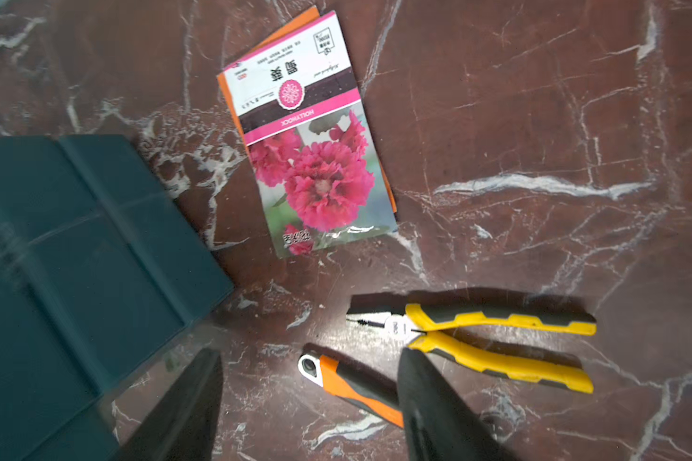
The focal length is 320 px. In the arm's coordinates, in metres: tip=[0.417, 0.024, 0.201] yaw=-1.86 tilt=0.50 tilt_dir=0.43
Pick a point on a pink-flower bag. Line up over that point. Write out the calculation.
Pink-flower bag: pixel (313, 139)
Where the gripper would land: (384, 228)
Gap right in the image ≈ -0.064 m
Gap up in the image ≈ 0.070 m
Image right, in the arm's axes = (cos(yaw), sin(yaw)) = (cos(-1.86), sin(-1.86)) = (-0.285, -0.958)
Image up, in the arm's axes = (-sin(yaw), cos(yaw)) = (0.958, -0.285)
Move = gap right × image right + gap up × image up = -0.064 × (-0.285, -0.958) + 0.070 × (0.958, -0.285) = (0.085, 0.041) m
Target = tip + move = (0.417, 0.024) + (0.085, 0.041) = (0.502, 0.065) m
Distance to move = √(0.085² + 0.041²) = 0.094 m
Lined up to begin with (within 0.02 m)? 0.094 ≥ 0.02, so no
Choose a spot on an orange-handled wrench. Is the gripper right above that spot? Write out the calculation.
Orange-handled wrench: pixel (352, 384)
Where the gripper would land: (384, 228)
Gap right in the image ≈ -0.024 m
Gap up in the image ≈ -0.137 m
Image right, in the arm's axes = (cos(yaw), sin(yaw)) = (cos(-1.86), sin(-1.86)) = (-0.285, -0.958)
Image up, in the arm's axes = (-sin(yaw), cos(yaw)) = (0.958, -0.285)
Move = gap right × image right + gap up × image up = -0.024 × (-0.285, -0.958) + (-0.137) × (0.958, -0.285) = (-0.124, 0.062) m
Target = tip + move = (0.417, 0.024) + (-0.124, 0.062) = (0.293, 0.086) m
Distance to move = √((-0.124)² + 0.062²) = 0.139 m
Lined up (within 0.02 m)? 0.139 ≥ 0.02, so no
